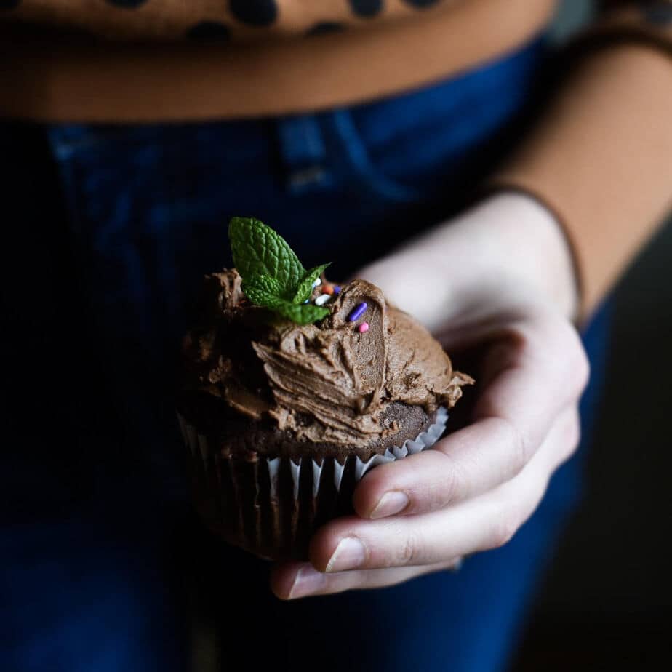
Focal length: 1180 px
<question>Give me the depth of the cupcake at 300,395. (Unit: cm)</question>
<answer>roughly 28.0cm</answer>
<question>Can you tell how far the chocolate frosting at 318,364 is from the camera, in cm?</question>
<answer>roughly 28.0cm</answer>
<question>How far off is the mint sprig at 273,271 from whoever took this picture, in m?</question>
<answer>roughly 0.289m</answer>
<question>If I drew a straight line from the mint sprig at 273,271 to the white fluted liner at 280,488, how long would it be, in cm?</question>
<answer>roughly 5.4cm</answer>
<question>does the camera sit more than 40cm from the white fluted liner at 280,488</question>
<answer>no</answer>
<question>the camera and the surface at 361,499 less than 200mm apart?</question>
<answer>no</answer>
